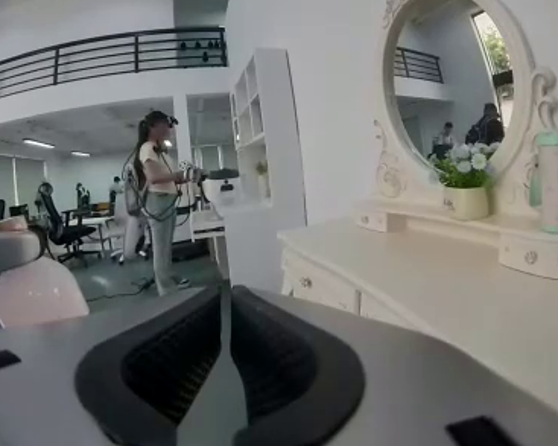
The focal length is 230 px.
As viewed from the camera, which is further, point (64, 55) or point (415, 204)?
point (64, 55)

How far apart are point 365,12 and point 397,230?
0.873 metres

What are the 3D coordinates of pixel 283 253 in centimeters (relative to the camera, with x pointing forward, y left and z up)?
(93.4, -1.9, -12.1)

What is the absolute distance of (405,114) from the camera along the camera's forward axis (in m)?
0.753

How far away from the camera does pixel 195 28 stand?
2.876 m

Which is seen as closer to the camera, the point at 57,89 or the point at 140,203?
the point at 140,203

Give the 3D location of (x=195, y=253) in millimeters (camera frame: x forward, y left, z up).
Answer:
(2894, 1076, -423)

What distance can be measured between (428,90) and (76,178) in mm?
7302

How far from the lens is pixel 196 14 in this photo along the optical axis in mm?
3277

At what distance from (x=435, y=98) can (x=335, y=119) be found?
1.871ft

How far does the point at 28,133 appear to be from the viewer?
286.4cm

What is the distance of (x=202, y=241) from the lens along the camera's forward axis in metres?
2.965

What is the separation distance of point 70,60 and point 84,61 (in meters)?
0.285

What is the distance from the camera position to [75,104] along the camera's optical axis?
2.350 m

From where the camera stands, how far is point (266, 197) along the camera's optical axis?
2127 millimetres

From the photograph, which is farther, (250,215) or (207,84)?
(207,84)

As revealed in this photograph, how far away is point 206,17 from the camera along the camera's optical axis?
337.9 centimetres

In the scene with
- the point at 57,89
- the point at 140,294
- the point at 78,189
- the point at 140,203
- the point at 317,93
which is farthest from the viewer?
the point at 78,189

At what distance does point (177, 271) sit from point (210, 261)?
1.446 feet

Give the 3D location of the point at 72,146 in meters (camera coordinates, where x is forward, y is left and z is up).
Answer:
(4.186, 5.277, 1.793)

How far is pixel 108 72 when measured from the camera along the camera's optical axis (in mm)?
2504

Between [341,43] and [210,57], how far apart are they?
3280mm

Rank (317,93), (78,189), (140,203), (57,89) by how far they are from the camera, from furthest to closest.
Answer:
(78,189)
(57,89)
(140,203)
(317,93)
